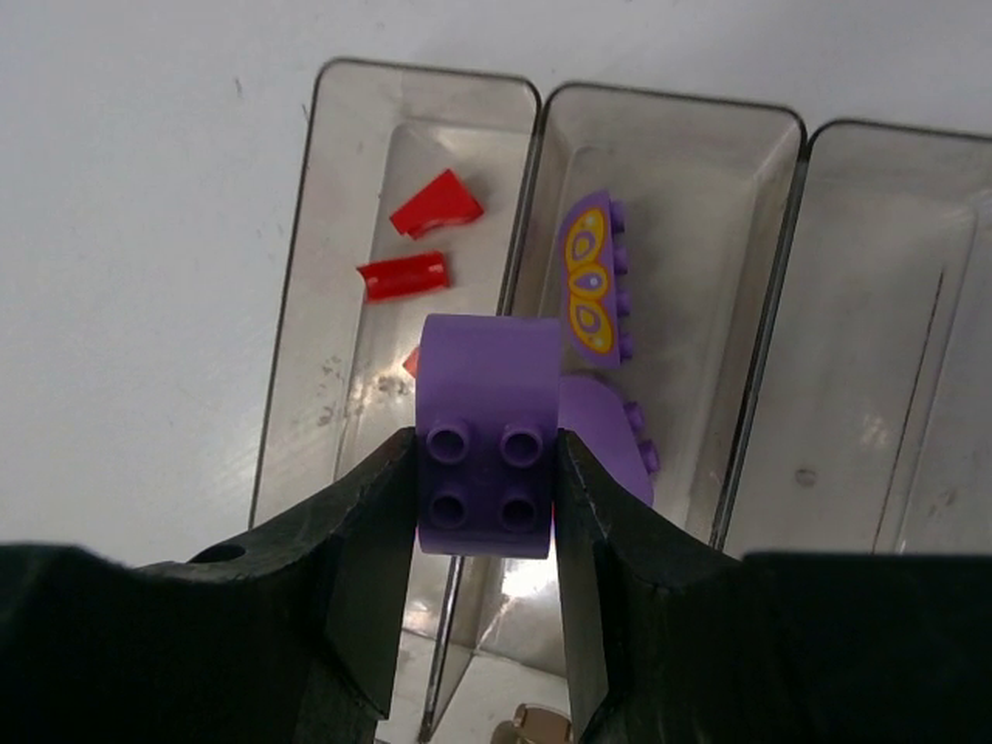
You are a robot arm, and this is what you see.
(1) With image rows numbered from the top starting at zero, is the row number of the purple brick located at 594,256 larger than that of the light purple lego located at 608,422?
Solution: No
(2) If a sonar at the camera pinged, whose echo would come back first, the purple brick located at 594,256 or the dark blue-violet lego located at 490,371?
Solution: The dark blue-violet lego
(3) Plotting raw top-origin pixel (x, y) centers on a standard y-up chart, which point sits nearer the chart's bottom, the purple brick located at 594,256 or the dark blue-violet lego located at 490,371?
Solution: The purple brick
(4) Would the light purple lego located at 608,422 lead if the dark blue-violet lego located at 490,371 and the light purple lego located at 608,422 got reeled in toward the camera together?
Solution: No
